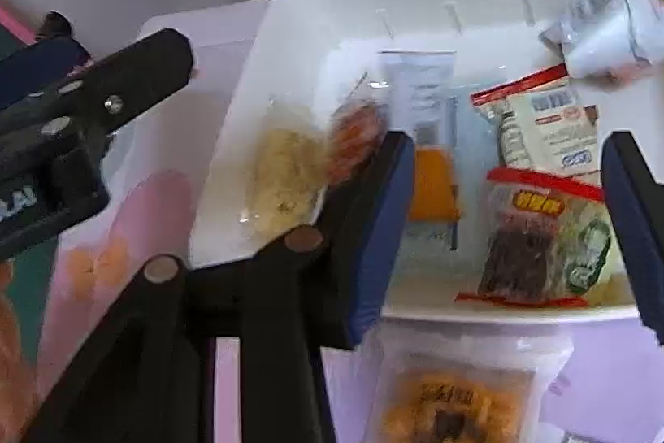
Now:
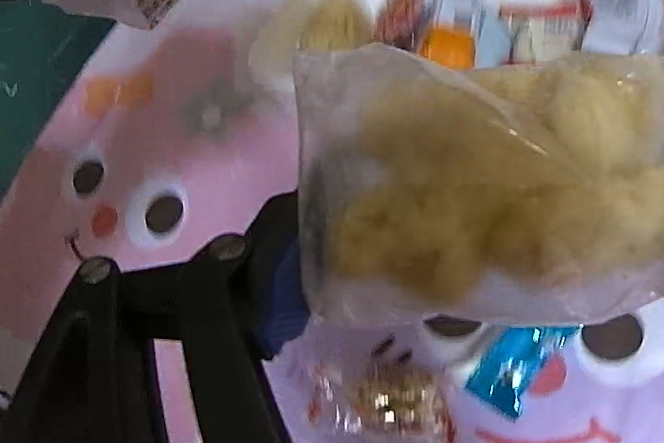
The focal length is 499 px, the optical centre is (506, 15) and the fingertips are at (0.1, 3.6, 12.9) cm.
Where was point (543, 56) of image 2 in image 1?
[541, 148]
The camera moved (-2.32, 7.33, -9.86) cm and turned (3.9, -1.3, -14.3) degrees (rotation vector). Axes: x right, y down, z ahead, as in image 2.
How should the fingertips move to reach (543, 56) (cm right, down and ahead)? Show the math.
Same point in image 1: (541, 148)
Lens distortion: small
Corrected for the turn = (541, 148) rotated by (-3.9, 1.3, 14.3) degrees = (514, 191)
Shift in y = 191 - 56 = 135 px
Pixels from centre = 191 - 15 = 176 px
Depth = (focal length * move down - pixels from centre * move ahead) / shift = (499 * 7.33 - 176 * (-9.86)) / 135 = (3657.67 - (-1735.36)) / 135 = 5393.03 / 135 = 39.9 cm
Right of the camera = (x - centre x) * depth / focal length = (543 - 506) * 39.9 / 499 = 3.0 cm
Down from the camera = (y - centre y) * depth / focal length = (56 - 15) * 39.9 / 499 = 3.3 cm
Offset = (right, down, depth) - fingertips = (3.0, 3.3, 39.9) - (0.1, 3.6, 12.9) = (2.9, -0.3, 27.0) cm
Between the fingers? no
